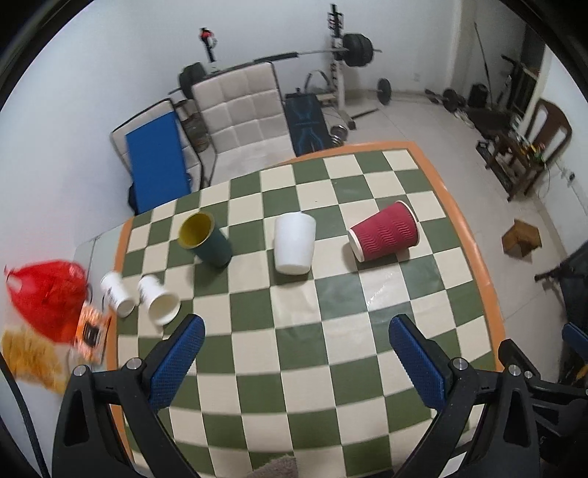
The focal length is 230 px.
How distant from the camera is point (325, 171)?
1.683 feet

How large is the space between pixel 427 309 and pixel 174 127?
1143 mm

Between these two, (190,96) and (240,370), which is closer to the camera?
(240,370)

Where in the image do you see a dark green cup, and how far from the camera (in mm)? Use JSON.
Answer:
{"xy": [208, 241], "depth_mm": 351}

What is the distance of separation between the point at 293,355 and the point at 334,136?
5.151ft

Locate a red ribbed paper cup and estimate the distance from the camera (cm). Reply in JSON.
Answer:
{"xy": [384, 232], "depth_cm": 34.5}

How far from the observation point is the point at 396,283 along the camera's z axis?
1.230ft

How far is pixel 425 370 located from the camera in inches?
2.92

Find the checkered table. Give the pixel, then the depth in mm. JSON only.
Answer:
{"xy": [331, 349], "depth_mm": 342}

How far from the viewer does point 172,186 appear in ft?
2.958

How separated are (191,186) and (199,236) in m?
0.750

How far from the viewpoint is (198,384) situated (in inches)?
13.17

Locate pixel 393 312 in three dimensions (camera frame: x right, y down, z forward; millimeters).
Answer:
(168, 108, 354)

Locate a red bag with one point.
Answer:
(48, 298)

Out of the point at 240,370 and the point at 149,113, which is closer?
the point at 240,370

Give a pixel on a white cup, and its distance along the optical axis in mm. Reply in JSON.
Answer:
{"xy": [294, 245], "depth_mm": 364}

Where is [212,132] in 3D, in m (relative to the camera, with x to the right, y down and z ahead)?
(-0.419, -0.596, 0.979)

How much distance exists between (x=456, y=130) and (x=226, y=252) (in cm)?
250.4

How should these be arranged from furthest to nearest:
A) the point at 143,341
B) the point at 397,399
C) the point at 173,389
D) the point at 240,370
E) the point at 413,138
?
the point at 413,138 → the point at 143,341 → the point at 240,370 → the point at 397,399 → the point at 173,389

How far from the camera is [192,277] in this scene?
1.432 feet

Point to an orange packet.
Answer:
(92,333)

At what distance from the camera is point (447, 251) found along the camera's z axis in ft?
1.260

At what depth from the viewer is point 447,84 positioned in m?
1.750
